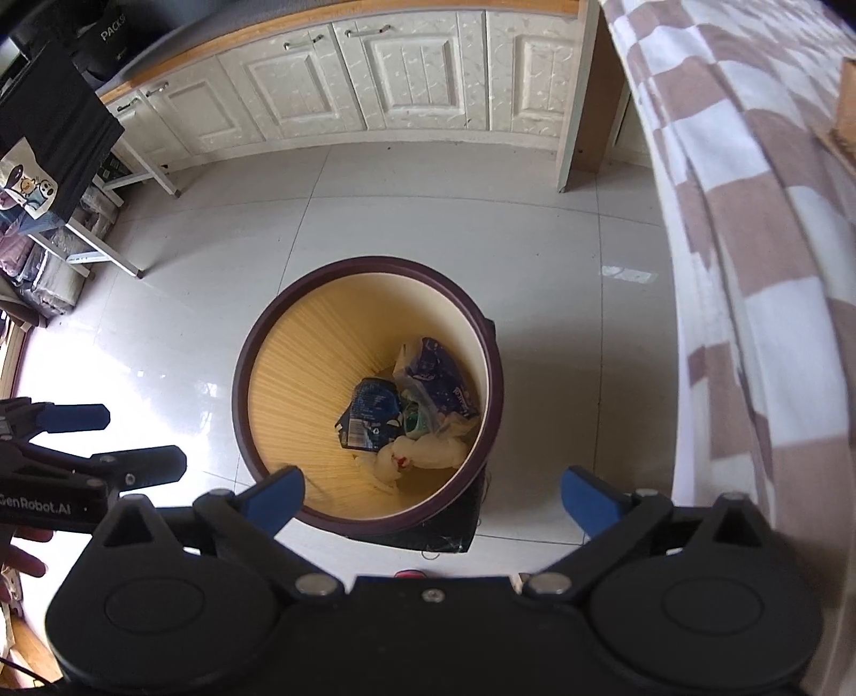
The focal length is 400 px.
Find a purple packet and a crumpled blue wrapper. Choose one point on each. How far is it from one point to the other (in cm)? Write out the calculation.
Purple packet: pixel (439, 380), depth ≈ 49.0 cm
Crumpled blue wrapper: pixel (369, 413), depth ≈ 53.2 cm
Gap across the image ≈ 10.3 cm
Depth gap = 53.2 − 49.0 = 4.2 cm
Straight-line distance = √(gap across the image² + depth gap²) = √(10.3² + 4.2²) = 11.1 cm
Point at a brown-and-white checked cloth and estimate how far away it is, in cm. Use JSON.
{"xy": [749, 214], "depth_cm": 8.3}
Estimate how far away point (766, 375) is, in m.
0.07
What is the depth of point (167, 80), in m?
0.71
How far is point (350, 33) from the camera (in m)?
0.64
